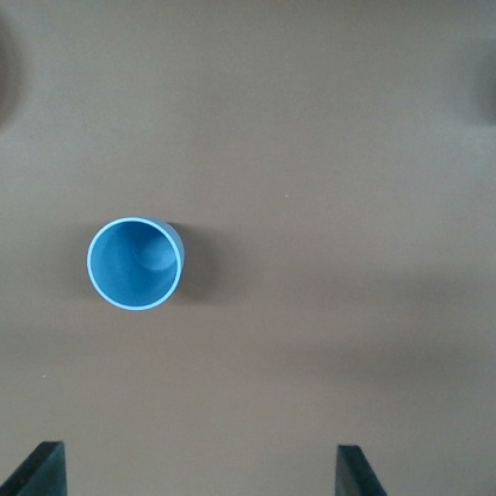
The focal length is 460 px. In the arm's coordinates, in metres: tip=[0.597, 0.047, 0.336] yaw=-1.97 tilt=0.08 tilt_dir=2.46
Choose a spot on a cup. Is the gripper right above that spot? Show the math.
Cup: pixel (135, 256)
Spot straight below the gripper: (228, 284)
Error right in the picture: about -0.098 m
Error up in the picture: about 0.031 m
Picture right, in the arm's axes = (cos(yaw), sin(yaw)) = (cos(-1.97), sin(-1.97)) = (-0.389, -0.921)
Picture up, in the arm's axes = (-sin(yaw), cos(yaw)) = (0.921, -0.389)
Move = error right * picture right + error up * picture up = -0.098 * (-0.389, -0.921) + 0.031 * (0.921, -0.389) = (0.067, 0.078) m
Target = tip + move = (0.597, 0.047) + (0.067, 0.078) = (0.664, 0.125) m
Distance to move = sqrt(0.067^2 + 0.078^2) = 0.103 m
Lined up (within 0.02 m)? 0.103 >= 0.02, so no
